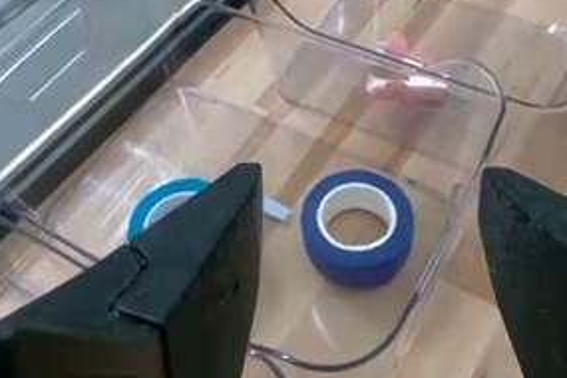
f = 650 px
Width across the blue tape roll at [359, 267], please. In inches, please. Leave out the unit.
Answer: 2.3
